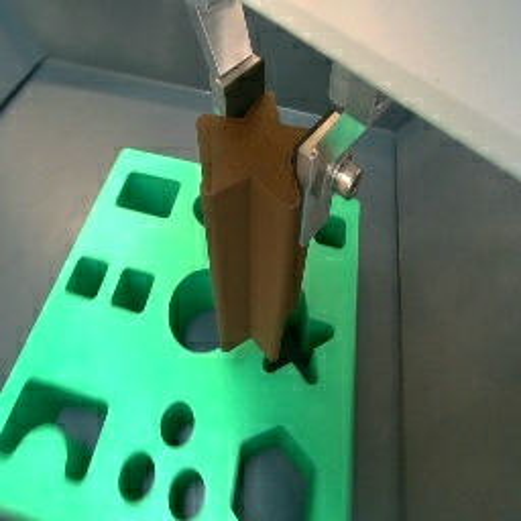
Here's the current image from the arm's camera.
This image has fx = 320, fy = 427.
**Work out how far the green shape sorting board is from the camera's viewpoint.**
22.1 centimeters.

